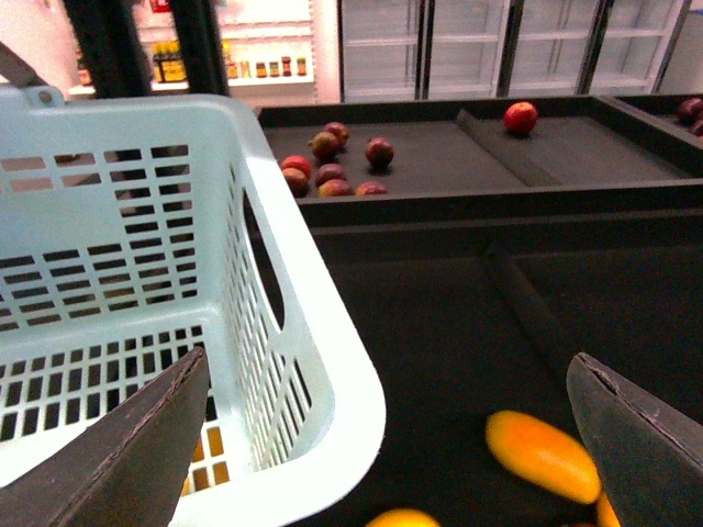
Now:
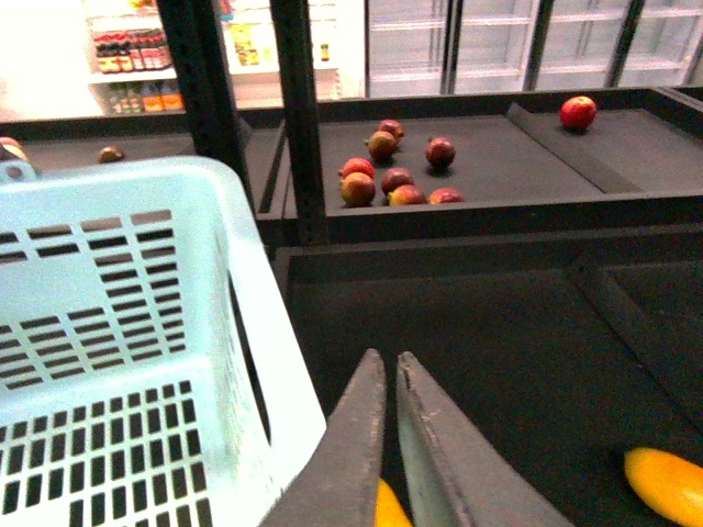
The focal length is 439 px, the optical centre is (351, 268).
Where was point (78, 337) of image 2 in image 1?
[96, 274]
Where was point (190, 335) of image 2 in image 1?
[201, 280]
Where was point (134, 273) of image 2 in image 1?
[151, 210]
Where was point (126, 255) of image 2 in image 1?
[145, 189]
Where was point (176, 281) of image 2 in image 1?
[190, 220]
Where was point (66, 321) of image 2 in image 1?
[86, 255]
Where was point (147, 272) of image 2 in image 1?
[164, 209]
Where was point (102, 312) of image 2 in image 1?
[120, 249]
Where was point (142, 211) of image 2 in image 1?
[161, 144]
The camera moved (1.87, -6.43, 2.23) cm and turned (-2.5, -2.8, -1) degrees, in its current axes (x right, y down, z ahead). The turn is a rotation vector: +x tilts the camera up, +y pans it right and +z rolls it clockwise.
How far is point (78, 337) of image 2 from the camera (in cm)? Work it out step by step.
Same point in image 1: (96, 274)
Lens distortion: small
Corrected for the turn = (96, 274) rotated by (2.5, 2.8, 1) degrees = (124, 251)
Shift in y = 251 - 337 = -86 px
Pixels from centre = 251 - 268 = -17 px
Depth = (focal length * move down - pixels from centre * move ahead) / shift = (439 * (-6.43) - (-17) * 2.23) / (-86) = (-2822.77 - (-37.91)) / (-86) = -2784.86 / (-86) = 32.4 cm
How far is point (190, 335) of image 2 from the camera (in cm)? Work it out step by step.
Same point in image 1: (201, 280)
Lens distortion: small
Corrected for the turn = (201, 280) rotated by (2.5, 2.8, 1) degrees = (225, 258)
Shift in y = 258 - 335 = -77 px
Pixels from centre = 258 - 268 = -10 px
Depth = (focal length * move down - pixels from centre * move ahead) / shift = (439 * (-6.43) - (-10) * 2.23) / (-77) = (-2822.77 - (-22.3)) / (-77) = -2800.47 / (-77) = 36.4 cm
